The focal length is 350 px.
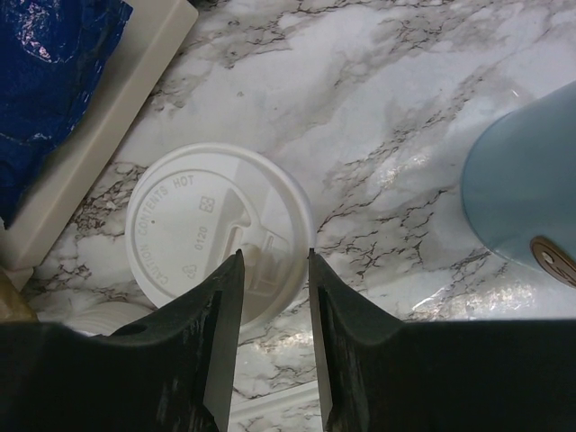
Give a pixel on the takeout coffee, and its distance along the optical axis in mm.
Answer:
(193, 225), 156 mm

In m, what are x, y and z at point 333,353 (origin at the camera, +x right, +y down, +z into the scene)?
(0.009, 0.028, 0.073)

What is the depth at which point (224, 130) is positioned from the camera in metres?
0.25

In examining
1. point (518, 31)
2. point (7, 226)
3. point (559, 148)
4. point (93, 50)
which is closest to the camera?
point (559, 148)

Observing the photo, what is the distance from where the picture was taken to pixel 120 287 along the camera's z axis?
0.27 m

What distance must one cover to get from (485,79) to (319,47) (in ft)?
0.36

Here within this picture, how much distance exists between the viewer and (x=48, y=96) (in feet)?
0.63

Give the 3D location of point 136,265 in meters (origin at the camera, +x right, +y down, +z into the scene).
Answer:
(-0.070, 0.021, 0.160)

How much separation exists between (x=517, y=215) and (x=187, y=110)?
21.8 cm

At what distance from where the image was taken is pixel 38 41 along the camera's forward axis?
17.4 cm

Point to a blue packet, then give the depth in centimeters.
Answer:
[45,82], 18.6 centimeters

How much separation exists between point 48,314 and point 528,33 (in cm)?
40.4

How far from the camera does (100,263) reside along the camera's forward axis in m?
0.27

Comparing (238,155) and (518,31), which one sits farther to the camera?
(518,31)

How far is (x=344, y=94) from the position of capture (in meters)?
0.24

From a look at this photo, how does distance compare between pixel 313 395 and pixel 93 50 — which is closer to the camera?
pixel 93 50

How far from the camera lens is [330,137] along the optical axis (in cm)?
24.3

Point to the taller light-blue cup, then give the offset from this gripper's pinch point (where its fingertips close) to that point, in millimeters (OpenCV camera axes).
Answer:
(532,180), offset (107, -35, -3)

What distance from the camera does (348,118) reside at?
24.1 centimetres

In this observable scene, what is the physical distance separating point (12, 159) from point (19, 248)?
0.233ft
